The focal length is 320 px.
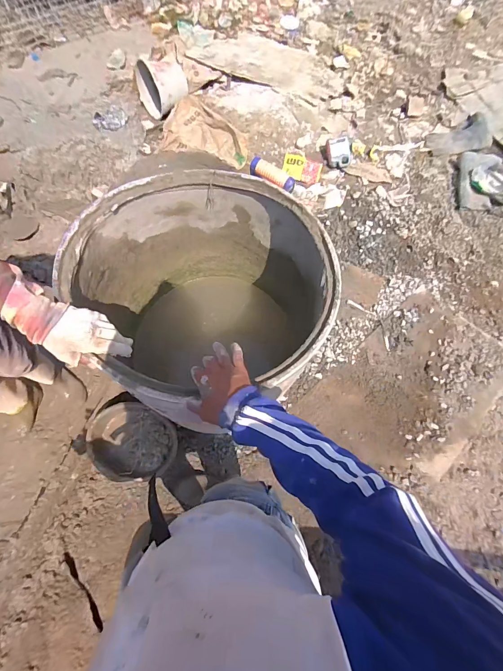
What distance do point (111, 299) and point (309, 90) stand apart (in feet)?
6.582

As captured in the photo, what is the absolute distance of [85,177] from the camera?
1.754 meters

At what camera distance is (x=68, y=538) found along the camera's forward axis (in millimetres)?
1137

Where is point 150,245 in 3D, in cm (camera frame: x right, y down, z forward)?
(-30.0, -26.7, 95.3)

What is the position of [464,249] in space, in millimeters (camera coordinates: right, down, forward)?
(1130, -456, 1697)

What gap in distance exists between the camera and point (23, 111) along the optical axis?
205.0cm

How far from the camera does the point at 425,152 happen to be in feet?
6.355

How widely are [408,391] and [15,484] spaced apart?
1725 mm

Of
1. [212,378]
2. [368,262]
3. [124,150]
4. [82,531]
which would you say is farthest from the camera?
[124,150]

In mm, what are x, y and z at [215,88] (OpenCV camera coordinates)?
(-236, -1636, 2117)

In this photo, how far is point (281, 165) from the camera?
76.03 inches

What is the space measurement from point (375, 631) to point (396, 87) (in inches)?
110.30

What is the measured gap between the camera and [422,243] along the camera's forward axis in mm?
1722

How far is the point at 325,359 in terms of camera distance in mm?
1485

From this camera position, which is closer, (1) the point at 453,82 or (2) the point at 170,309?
(2) the point at 170,309

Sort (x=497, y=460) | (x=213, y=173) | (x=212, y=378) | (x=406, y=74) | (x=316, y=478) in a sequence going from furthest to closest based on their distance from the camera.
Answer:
1. (x=406, y=74)
2. (x=497, y=460)
3. (x=213, y=173)
4. (x=212, y=378)
5. (x=316, y=478)

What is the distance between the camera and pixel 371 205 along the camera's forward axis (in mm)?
1789

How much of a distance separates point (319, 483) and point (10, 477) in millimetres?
1492

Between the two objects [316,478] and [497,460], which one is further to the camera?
[497,460]

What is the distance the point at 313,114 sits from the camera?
6.615 ft

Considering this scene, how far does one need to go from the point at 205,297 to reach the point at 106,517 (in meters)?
0.895

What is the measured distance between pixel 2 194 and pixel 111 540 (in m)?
1.843

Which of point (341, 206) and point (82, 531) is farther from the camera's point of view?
point (341, 206)
